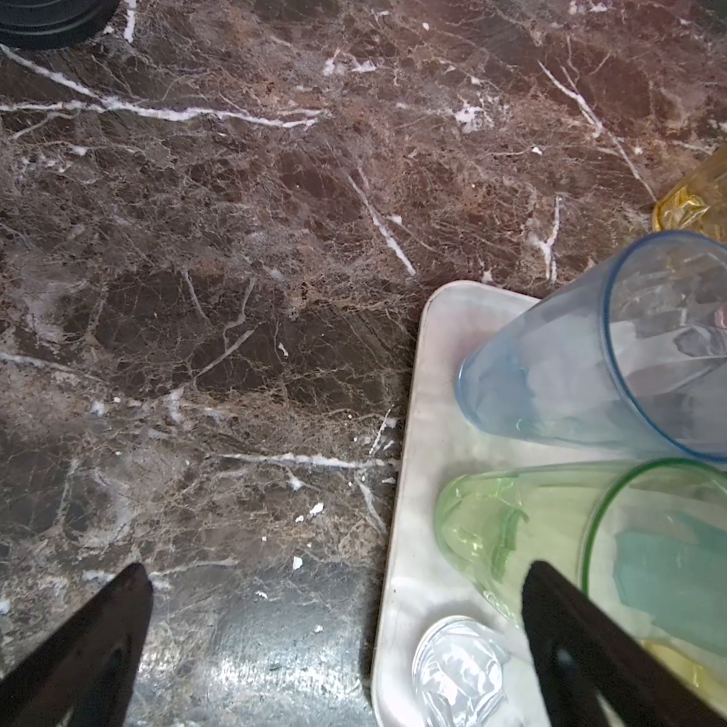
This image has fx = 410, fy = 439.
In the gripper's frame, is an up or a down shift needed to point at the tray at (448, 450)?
Down.

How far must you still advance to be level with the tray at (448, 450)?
15.1 centimeters.

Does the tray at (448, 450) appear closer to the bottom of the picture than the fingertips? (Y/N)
N.

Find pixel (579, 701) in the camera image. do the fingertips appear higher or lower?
Higher.

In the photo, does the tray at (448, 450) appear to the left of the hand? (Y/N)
N.

